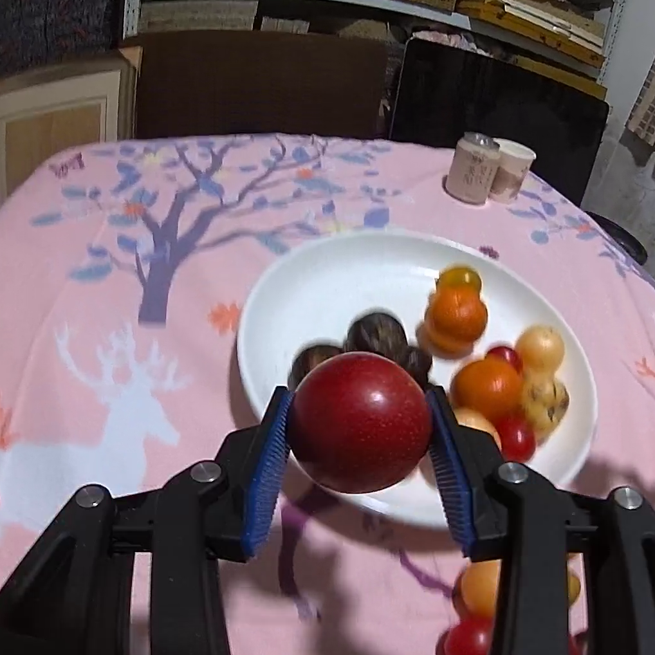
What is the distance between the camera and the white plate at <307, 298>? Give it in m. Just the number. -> 0.30
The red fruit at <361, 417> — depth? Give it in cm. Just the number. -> 10
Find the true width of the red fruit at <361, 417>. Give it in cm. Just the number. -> 4
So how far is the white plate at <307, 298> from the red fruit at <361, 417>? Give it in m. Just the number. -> 0.21
